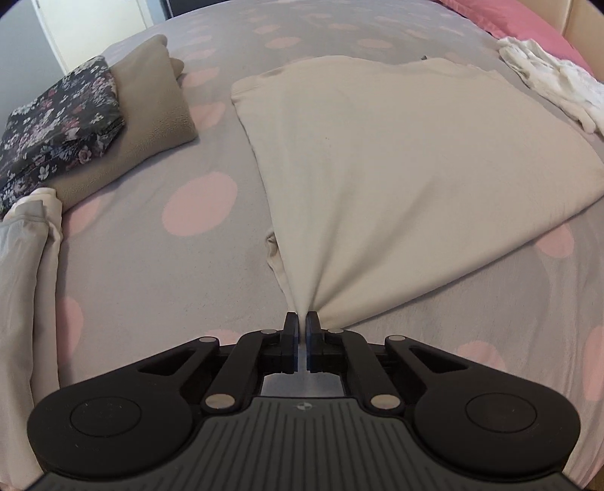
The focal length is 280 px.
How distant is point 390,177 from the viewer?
8.01 inches

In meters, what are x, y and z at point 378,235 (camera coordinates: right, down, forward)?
(0.049, -0.011, 0.182)

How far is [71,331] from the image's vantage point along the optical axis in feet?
0.583

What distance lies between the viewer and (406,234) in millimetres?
183

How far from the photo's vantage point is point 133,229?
222 mm

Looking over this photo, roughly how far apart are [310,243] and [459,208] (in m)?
0.120

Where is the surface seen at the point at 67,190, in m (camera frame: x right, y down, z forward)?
(-0.262, -0.068, 0.224)

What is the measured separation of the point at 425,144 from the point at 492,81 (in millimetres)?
303

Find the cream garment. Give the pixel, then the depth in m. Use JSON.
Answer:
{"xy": [378, 158], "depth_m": 0.213}

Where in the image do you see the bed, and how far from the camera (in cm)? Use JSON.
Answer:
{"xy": [144, 264], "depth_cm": 20.3}

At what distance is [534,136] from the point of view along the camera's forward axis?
258 mm

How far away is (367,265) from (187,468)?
0.152m

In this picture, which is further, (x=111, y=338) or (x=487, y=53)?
(x=487, y=53)

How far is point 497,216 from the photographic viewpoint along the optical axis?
0.191 m

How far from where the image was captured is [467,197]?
199mm

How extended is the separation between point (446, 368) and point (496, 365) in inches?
4.53

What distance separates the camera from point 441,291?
17.3 centimetres

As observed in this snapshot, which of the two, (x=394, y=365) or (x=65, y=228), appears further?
(x=65, y=228)
